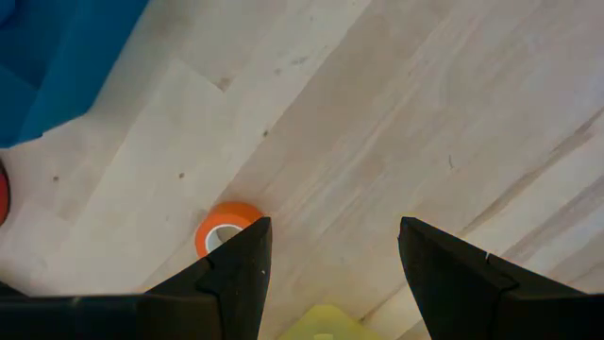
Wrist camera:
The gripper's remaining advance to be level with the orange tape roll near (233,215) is 13.1 centimetres.
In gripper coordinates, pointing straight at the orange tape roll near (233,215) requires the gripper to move down.
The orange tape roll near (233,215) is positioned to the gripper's left.
